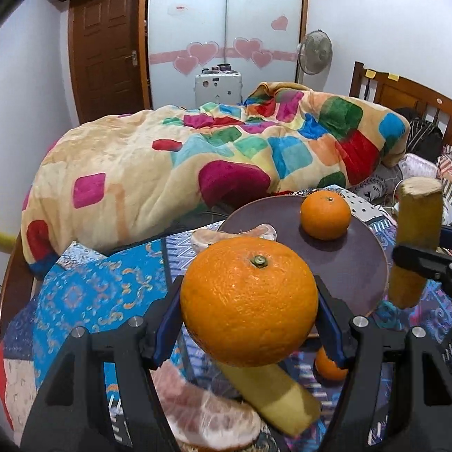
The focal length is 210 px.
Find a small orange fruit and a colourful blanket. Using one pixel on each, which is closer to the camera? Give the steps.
Small orange fruit: pixel (326, 217), depth ≈ 22.5 cm
Colourful blanket: pixel (118, 179), depth ≈ 39.5 cm
Depths: 22.5 < 39.5
Closer: small orange fruit
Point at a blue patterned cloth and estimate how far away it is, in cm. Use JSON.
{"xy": [96, 295], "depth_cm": 18.8}
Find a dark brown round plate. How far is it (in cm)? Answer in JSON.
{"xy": [351, 264], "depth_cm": 22.0}
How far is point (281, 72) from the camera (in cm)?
170.9
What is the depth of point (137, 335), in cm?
6.4
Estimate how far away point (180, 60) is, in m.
1.364
